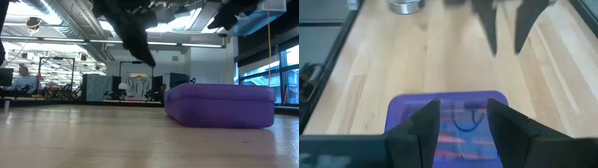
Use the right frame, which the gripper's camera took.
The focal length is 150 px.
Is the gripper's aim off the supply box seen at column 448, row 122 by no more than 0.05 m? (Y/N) N
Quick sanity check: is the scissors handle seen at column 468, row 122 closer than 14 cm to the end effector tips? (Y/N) N
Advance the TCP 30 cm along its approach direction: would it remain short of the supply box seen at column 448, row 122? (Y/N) N
